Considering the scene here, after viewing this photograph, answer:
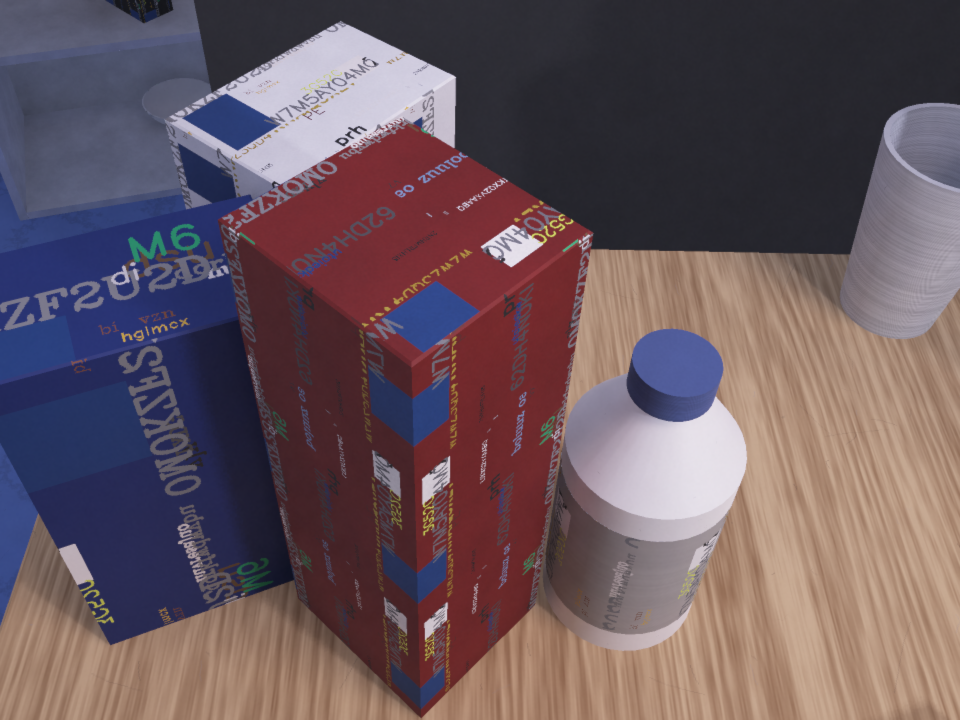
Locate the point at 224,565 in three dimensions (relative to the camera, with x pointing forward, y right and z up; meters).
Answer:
(0.400, -0.103, -0.083)

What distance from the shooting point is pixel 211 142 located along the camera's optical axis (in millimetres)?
353

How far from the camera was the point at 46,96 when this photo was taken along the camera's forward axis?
1985mm

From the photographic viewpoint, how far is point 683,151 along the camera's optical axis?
84.8 cm

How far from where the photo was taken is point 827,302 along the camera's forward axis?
1.824 ft

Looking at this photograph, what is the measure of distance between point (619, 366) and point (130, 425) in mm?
271

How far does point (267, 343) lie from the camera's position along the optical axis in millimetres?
290

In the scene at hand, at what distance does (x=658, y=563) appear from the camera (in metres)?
0.361

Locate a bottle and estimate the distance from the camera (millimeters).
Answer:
(642, 494), 338 millimeters

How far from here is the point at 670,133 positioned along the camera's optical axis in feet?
2.735

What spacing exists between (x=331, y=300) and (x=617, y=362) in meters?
0.295

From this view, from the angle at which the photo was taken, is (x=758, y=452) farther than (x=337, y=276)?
Yes

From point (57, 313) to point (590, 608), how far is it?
0.742 feet

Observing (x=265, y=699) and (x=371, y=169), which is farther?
(x=265, y=699)

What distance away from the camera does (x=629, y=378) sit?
33.2 cm

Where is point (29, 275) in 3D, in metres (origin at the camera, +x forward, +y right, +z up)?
(0.317, -0.144, 0.027)

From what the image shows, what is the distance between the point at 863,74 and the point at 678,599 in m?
0.564

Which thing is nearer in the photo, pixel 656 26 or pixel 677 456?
pixel 677 456
